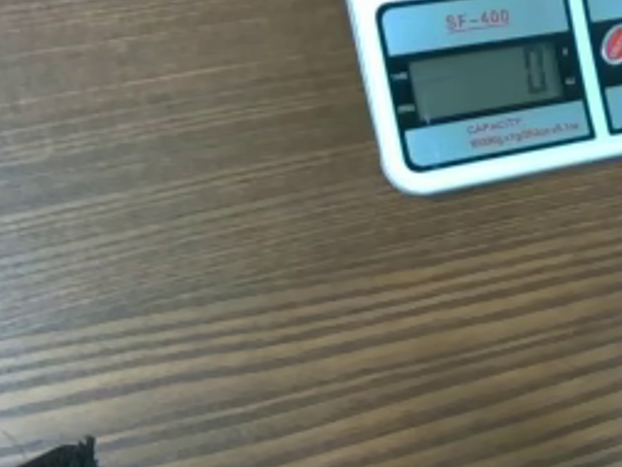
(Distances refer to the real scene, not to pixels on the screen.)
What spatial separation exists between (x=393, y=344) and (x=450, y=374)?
2.1 centimetres

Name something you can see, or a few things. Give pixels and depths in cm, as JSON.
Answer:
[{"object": "scale", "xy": [573, 50], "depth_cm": 26.2}]

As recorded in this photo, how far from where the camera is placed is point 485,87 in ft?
0.85

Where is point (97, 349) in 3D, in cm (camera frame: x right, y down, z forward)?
(-6.2, 3.5, 26.2)

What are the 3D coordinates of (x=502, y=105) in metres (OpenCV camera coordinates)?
(0.064, -0.043, 0.260)

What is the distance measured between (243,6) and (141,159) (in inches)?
2.40

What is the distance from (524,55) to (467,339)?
0.321 feet

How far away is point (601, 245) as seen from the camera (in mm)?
273

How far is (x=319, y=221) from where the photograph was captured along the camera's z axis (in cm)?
27.0

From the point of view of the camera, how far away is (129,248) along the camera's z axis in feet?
0.88

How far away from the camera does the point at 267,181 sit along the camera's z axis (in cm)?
27.1

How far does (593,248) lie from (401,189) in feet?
0.24

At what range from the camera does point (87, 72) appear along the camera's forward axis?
10.77 inches

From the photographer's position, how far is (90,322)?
26.4 centimetres

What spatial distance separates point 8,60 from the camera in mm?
273
